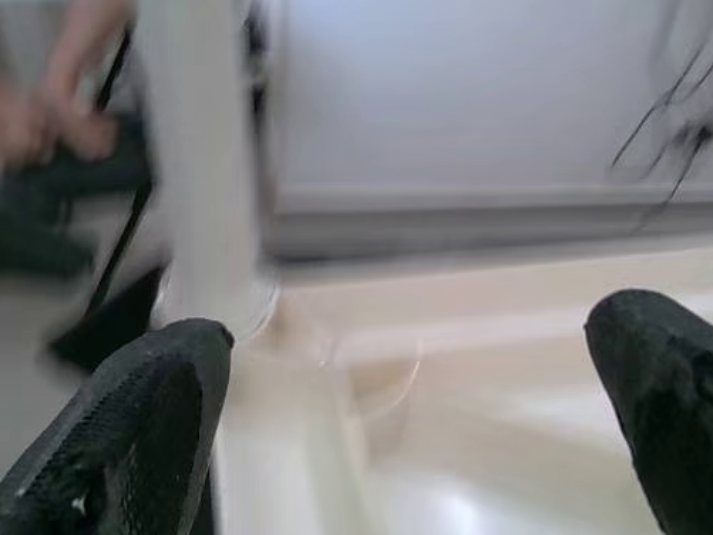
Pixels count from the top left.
Give me the depth of point <661, 392>. Measure in cm. 7.8 cm
For this image, determine the depth of point <635, 389>. Measure in cm. 8.5 cm
Give the depth of point <671, 411> relative to the camera. Measure in cm. 7.5 cm
